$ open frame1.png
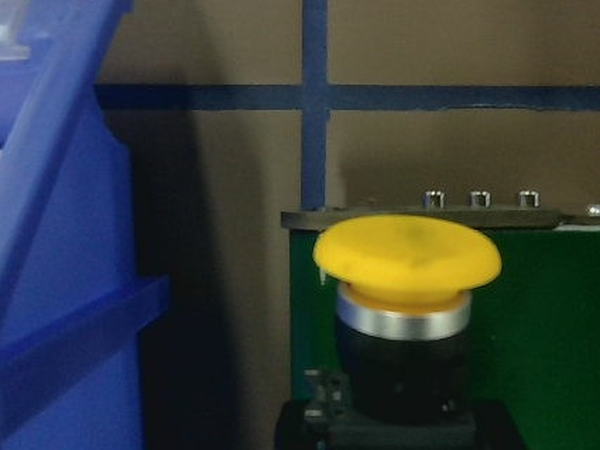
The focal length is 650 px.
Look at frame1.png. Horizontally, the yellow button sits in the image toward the right.
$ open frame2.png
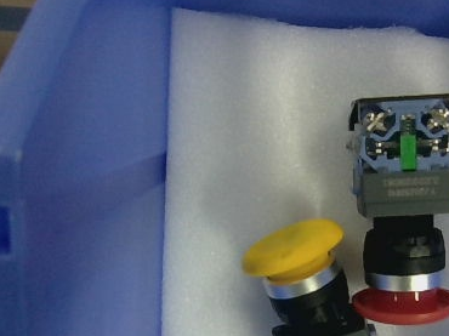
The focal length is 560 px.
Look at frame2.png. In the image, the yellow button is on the right.
